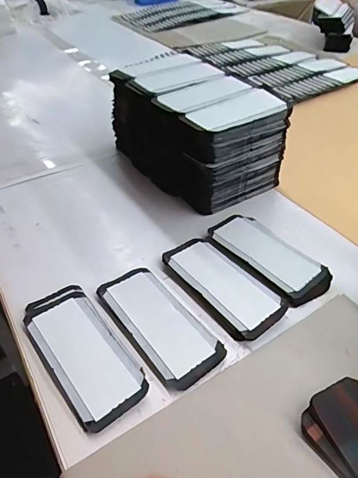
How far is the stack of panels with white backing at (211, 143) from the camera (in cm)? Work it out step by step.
Edge pixels: (112, 124), (289, 124)
Physical span ≈ 30.3 cm
Apparent span = 289 - 112 = 177 px
Focal length ≈ 380 px
Depth = focal length * physical span / apparent span = 380 * 30.3 / 177 = 65.1 cm
